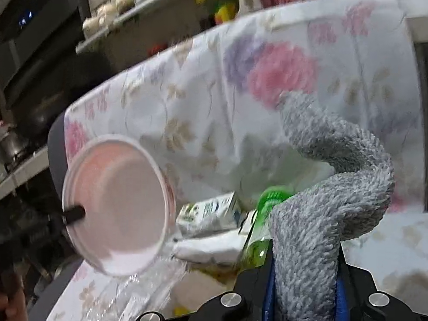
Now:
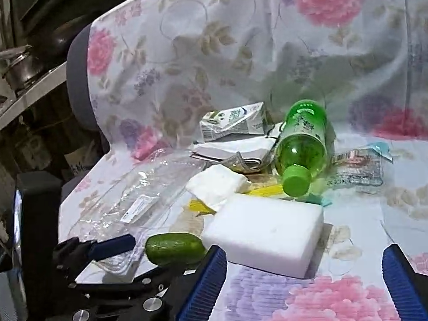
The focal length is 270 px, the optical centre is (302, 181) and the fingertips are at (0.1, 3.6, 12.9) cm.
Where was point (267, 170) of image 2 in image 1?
[240, 269]
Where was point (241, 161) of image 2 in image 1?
[215, 266]
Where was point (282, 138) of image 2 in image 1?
[251, 239]
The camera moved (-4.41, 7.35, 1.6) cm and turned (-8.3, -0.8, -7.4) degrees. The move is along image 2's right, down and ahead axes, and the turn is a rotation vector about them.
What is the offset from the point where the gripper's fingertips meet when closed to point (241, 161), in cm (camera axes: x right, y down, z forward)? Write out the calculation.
In image 1: (215, 266)
Lens distortion: too large to triangulate
Estimated depth ≈ 33.6 cm
Right of the camera ≈ -7.8 cm
Down from the camera ≈ -2.5 cm
Offset = (right, down, depth) − fingertips = (-7.8, -2.5, 33.6) − (0.1, 3.6, 12.9) = (-7.9, -6.1, 20.7) cm
Between the fingers? no
